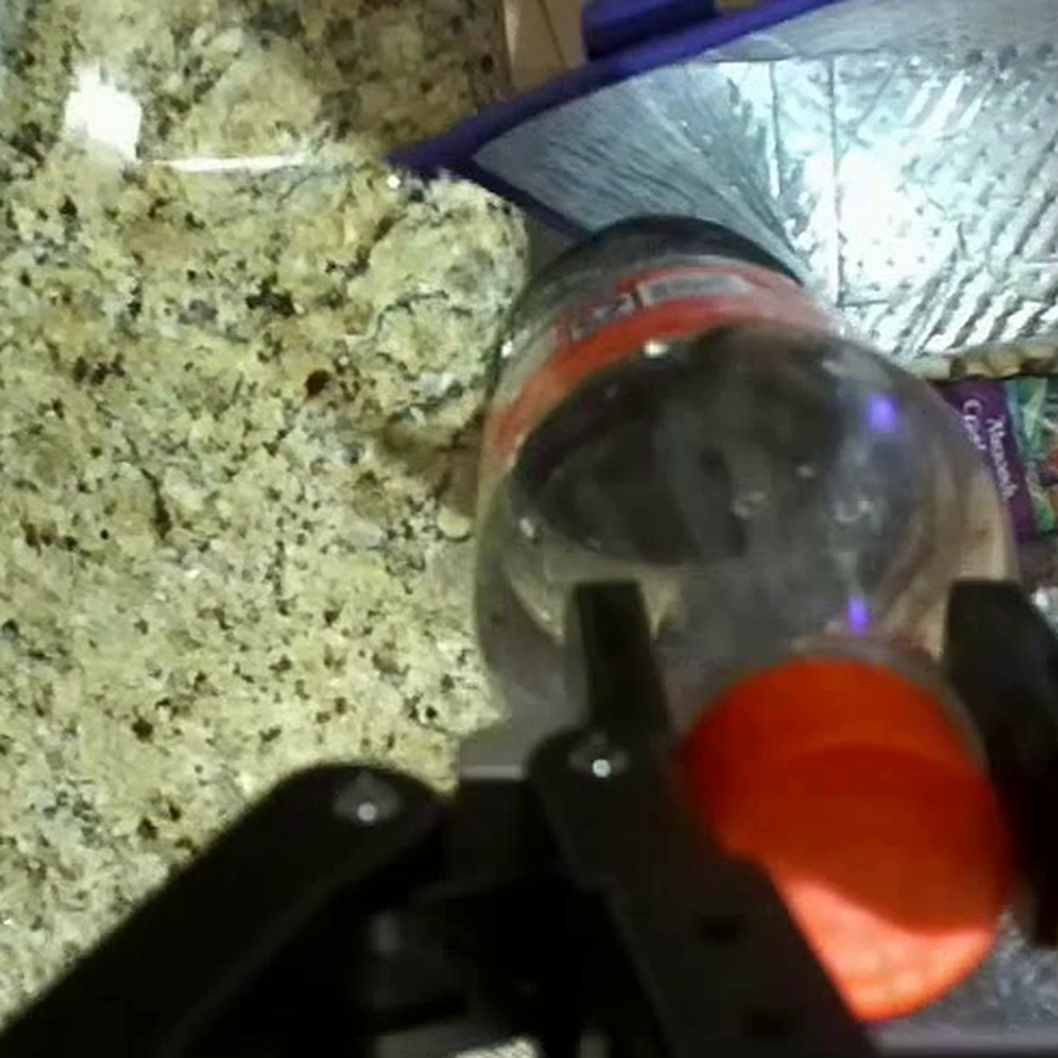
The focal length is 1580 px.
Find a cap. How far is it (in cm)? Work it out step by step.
Position in the image: (832, 769)
Endpoints: (754, 674), (979, 959)
Size in the image = √((979 - 754)² + (959 - 674)²) = 363 px
Physical size ≈ 3.1 cm
Depth = focal length · physical size / size in the image = 1580 · 3.1 / 363 = 13.5 cm
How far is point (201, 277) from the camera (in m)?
0.559
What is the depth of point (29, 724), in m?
0.622
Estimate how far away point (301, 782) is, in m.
0.122
